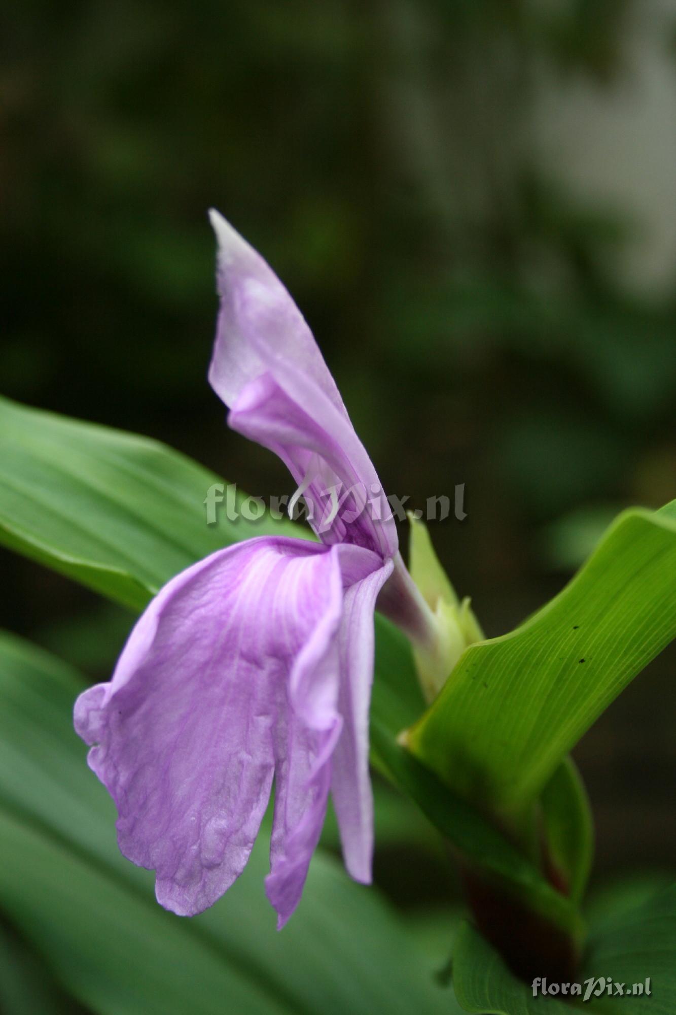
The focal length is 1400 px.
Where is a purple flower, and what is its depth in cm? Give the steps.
Pixel: (258, 638)
Edges: (212, 902), (273, 273)
Size in pixels = √((273 − 212)² + (902 − 273)²) = 632 px
Real size ≈ 7.2 cm
Distance = focal length × real size ÷ size in pixels = 1400 × 7.2 ÷ 632 = 15.9 cm
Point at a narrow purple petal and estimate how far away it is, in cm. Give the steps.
Pixel: (324, 738)
Edges: (281, 923), (366, 552)
Size in pixels = √((366 − 281)² + (923 − 552)²) = 381 px
Real size ≈ 4.0 cm
Distance = focal length × real size ÷ size in pixels = 1400 × 4.0 ÷ 381 = 14.7 cm
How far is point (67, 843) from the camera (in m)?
0.212
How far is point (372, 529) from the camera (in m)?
0.173
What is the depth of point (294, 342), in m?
0.161
